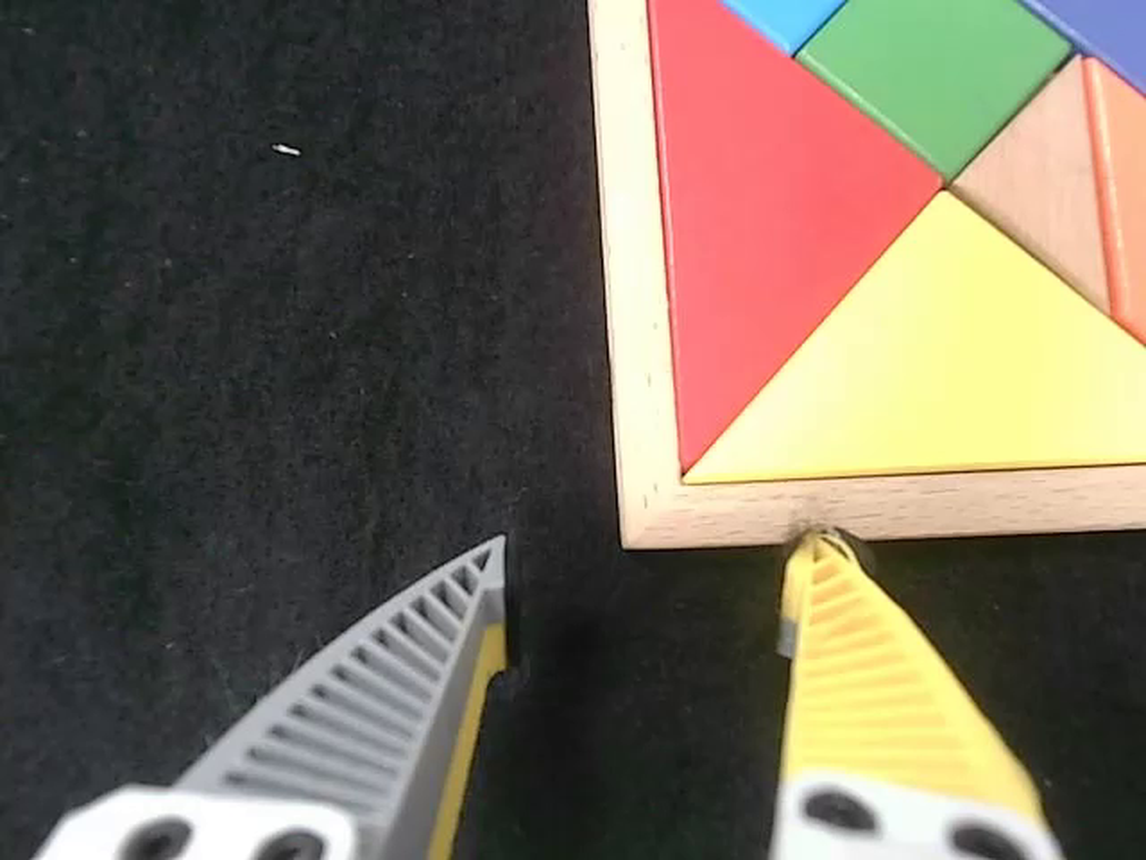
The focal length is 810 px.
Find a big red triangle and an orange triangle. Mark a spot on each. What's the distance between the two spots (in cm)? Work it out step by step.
Big red triangle: pixel (770, 235), depth ≈ 13.7 cm
Orange triangle: pixel (1123, 180), depth ≈ 13.9 cm
Offset in the image plane ≈ 6.1 cm
Depth offset = 13.9 - 13.7 = 0.2 cm
Distance = sqrt(offset in the image plane^2 + depth offset^2) = sqrt(6.1^2 + 0.2^2) = 6.1 cm
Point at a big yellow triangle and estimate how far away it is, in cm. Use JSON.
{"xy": [949, 377], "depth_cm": 13.3}
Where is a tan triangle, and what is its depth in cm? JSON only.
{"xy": [1048, 180], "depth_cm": 14.0}
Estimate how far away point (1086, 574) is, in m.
0.133
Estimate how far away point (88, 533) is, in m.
0.139
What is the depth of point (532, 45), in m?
0.150
